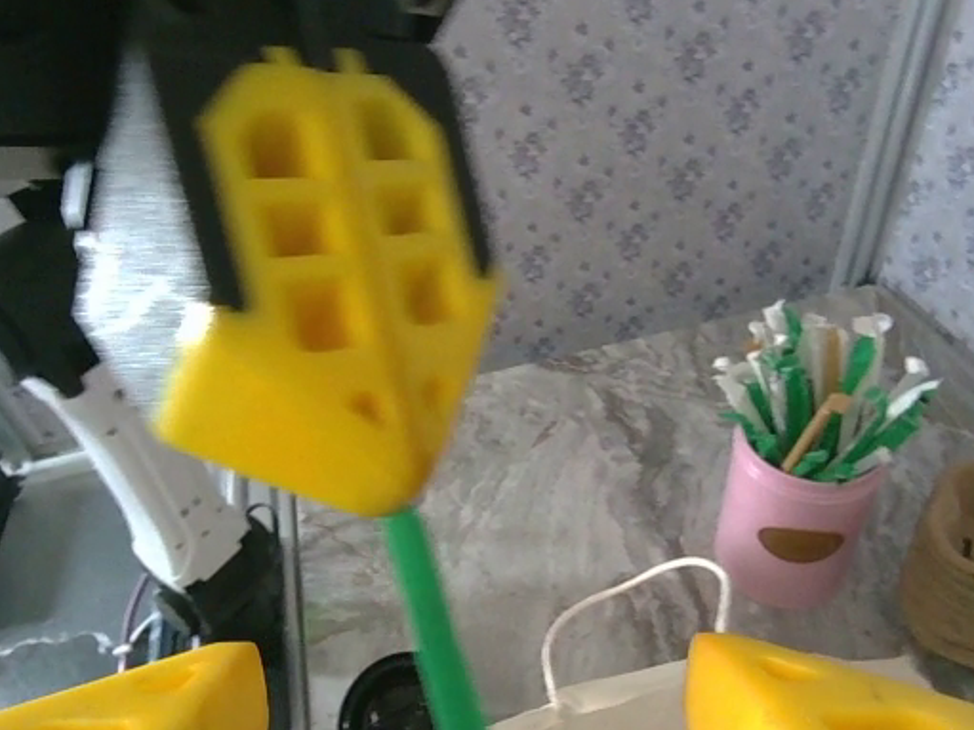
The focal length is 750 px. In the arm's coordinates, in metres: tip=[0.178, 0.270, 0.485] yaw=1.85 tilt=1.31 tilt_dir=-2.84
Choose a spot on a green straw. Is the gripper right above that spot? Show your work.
Green straw: at (446, 677)
Going straight down, the gripper lands: below the picture
Error right in the picture ≈ -0.008 m
Error up in the picture ≈ 0.017 m
Picture right, in the arm's axes = (cos(yaw), sin(yaw)) = (cos(1.85), sin(1.85)) = (-0.276, 0.961)
Picture up, in the arm's axes = (-sin(yaw), cos(yaw)) = (-0.961, -0.276)
Move = error right * picture right + error up * picture up = -0.008 * (-0.276, 0.961) + 0.017 * (-0.961, -0.276) = (-0.014, -0.012) m
New position = tip + move = (0.178, 0.270) + (-0.014, -0.012) = (0.164, 0.258) m
Length of the move = sqrt((-0.014)^2 + (-0.012)^2) = 0.018 m
Lined up (within 0.02 m)? 0.018 < 0.02, so yes
